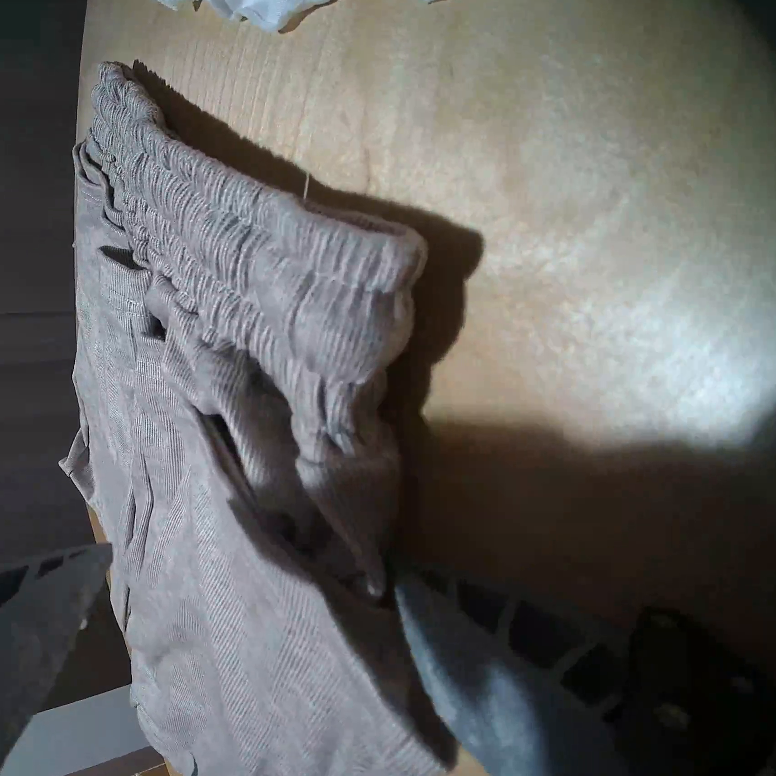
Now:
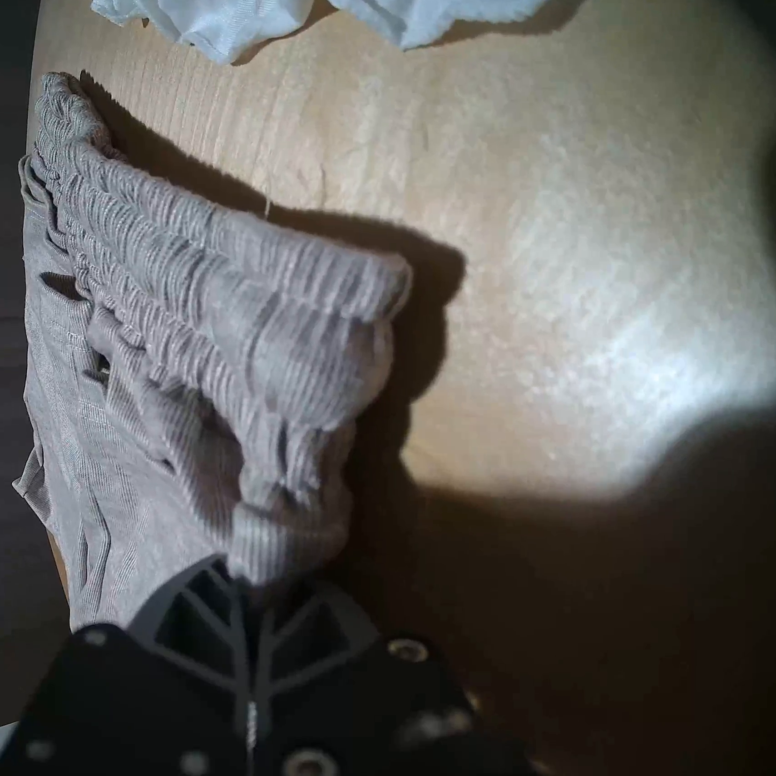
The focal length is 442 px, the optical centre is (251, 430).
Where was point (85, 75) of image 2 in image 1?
[137, 63]
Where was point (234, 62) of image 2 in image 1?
[281, 29]
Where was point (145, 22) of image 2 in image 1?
[196, 4]
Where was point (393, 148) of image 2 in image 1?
[421, 87]
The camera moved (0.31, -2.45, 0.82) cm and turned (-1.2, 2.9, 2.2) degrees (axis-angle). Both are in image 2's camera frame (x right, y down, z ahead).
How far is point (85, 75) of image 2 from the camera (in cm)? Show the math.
Same point in image 1: (137, 63)
Lens distortion: too large to triangulate
Depth ~ 21.5 cm
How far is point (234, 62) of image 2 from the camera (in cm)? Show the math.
Same point in image 1: (281, 29)
Lens distortion: too large to triangulate
Depth ~ 10.8 cm
